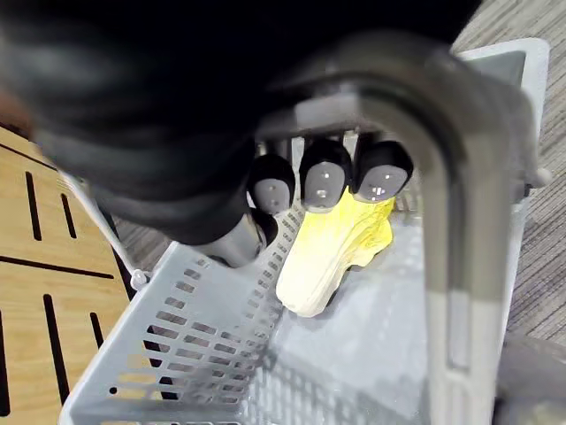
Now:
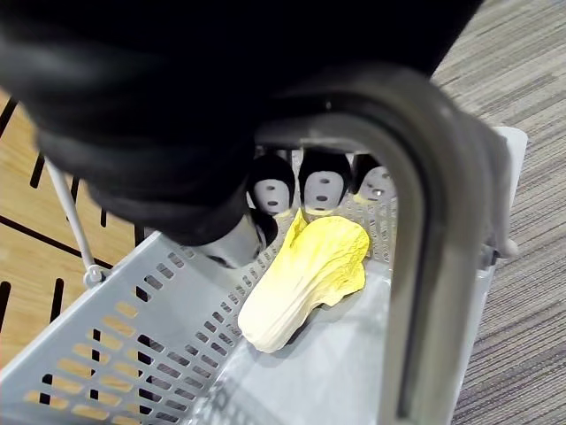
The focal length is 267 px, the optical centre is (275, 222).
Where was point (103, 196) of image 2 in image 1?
on the gripper
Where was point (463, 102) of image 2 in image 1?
hidden
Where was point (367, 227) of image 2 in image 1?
hidden
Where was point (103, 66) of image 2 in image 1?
on the gripper
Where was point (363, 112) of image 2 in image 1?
on the gripper
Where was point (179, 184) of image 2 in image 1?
on the gripper
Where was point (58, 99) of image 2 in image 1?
on the gripper
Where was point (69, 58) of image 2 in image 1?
on the gripper
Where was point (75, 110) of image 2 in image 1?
on the gripper
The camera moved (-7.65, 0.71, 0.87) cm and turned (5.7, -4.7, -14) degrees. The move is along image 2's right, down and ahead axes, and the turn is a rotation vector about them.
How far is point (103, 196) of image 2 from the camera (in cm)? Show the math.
In image 1: it moves with the camera, so can't triangulate
Depth by eye ≈ 6.6 cm
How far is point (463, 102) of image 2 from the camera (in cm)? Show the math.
In image 1: hidden, so can't triangulate
Depth by eye ≈ 73.7 cm
